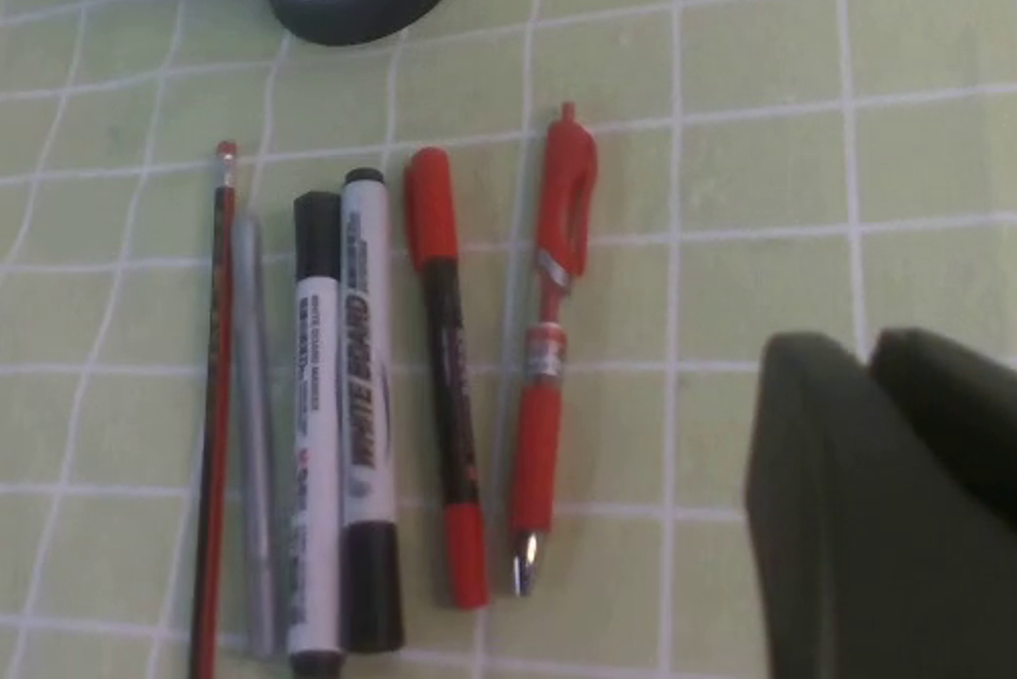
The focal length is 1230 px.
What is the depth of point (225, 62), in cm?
45.9
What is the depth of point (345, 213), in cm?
38.5
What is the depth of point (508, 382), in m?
0.351
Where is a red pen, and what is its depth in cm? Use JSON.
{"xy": [569, 147], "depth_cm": 37.0}
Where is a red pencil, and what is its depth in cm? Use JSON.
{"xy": [225, 194], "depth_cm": 41.8}
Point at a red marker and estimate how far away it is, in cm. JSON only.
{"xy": [429, 198], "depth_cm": 38.1}
